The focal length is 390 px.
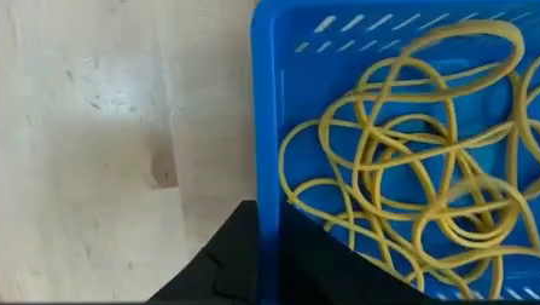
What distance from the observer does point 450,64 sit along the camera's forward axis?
0.142 metres

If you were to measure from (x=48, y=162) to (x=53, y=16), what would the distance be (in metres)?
0.050

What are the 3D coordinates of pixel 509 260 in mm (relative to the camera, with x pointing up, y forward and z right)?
(-43, 162, 94)

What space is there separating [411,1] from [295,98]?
60 millimetres

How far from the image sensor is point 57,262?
0.138m

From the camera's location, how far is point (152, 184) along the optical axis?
139mm

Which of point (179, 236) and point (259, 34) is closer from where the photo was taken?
point (259, 34)

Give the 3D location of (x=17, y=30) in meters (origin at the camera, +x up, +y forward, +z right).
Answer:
(0.040, 0.123, -0.083)

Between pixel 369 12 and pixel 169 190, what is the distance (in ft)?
0.291

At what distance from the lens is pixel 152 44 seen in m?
0.131

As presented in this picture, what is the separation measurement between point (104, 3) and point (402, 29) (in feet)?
0.306

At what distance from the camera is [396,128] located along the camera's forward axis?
144 mm

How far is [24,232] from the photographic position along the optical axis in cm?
13.5

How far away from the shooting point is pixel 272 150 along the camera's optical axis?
8.2 centimetres

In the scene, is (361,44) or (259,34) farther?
(361,44)

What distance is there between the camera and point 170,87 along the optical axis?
0.134 meters
